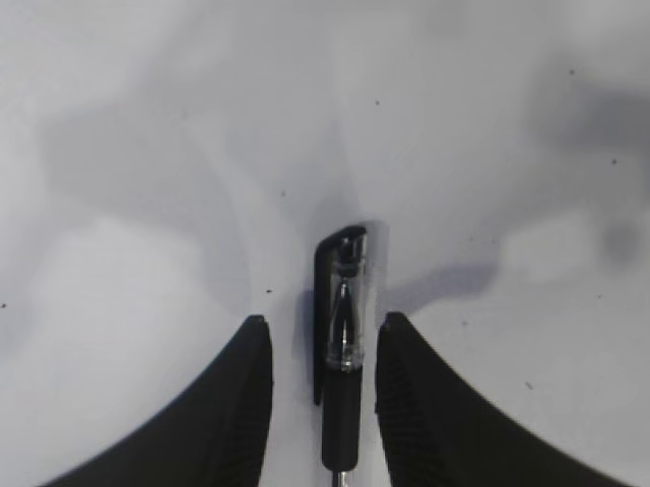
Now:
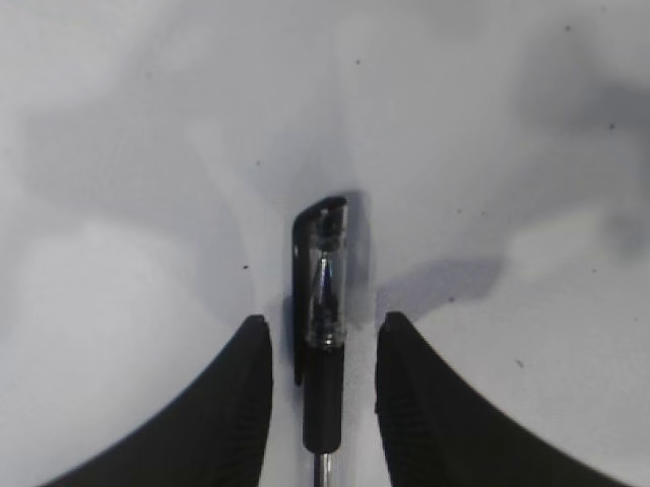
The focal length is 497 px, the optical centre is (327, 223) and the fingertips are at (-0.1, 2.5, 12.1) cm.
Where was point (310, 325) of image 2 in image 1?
[330, 347]
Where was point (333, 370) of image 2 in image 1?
[351, 391]
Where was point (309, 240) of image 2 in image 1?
[330, 266]
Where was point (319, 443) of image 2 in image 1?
[336, 461]
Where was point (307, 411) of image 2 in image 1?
[325, 430]
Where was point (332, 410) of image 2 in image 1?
[350, 428]
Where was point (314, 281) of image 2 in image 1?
[334, 305]
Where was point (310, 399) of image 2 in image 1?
[328, 418]
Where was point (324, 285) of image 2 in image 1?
[342, 306]
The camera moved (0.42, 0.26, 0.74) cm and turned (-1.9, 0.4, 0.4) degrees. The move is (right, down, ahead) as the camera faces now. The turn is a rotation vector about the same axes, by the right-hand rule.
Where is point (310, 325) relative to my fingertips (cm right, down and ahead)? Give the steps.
Match in image 1: (330, 347)
Lens distortion: small
With the camera's turn undone = (330, 347) rotated by (1.9, -0.4, -0.4) degrees = (327, 330)
Parallax in x = 327 - 310 = 17 px
Pixels from centre = 327 - 327 = 0 px
Depth = (focal length × move right - pixels from centre × move ahead) / parallax = (497 × 0.42 - 0 × 0.74) / 17 = (208.74 - 0) / 17 = 208.74 / 17 = 12.3 cm
Right of the camera = (x - centre x) × depth / focal length = (310 - 327) × 12.3 / 497 = -0.4 cm
Down from the camera = (y - centre y) × depth / focal length = (325 - 223) × 12.3 / 497 = 2.5 cm
Offset = (right, down, depth) - fingertips = (-0.4, 2.5, 12.3) - (-0.1, 2.5, 12.1) = (-0.3, 0.0, 0.2) cm
Between the fingers? yes
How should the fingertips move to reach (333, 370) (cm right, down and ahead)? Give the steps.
Match in image 1: (351, 391)
Lens distortion: small
With the camera's turn undone = (351, 391) rotated by (1.9, -0.4, -0.4) degrees = (348, 373)
Parallax in x = 348 - 333 = 15 px
Pixels from centre = 348 - 327 = 21 px
Depth = (focal length × move right - pixels from centre × move ahead) / parallax = (497 × 0.42 - 21 × 0.74) / 15 = (208.74 - 15.54) / 15 = 193.2 / 15 = 12.9 cm
Right of the camera = (x - centre x) × depth / focal length = (333 - 327) × 12.9 / 497 = 0.2 cm
Down from the camera = (y - centre y) × depth / focal length = (370 - 223) × 12.9 / 497 = 3.8 cm
Offset = (right, down, depth) - fingertips = (0.2, 3.8, 12.9) - (-0.1, 2.5, 12.1) = (0.3, 1.3, 0.8) cm
Between the fingers? maybe
